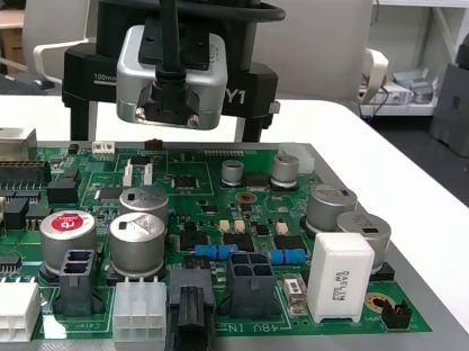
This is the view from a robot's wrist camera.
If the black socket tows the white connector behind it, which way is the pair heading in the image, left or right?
right
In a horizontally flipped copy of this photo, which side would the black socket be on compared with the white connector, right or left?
left
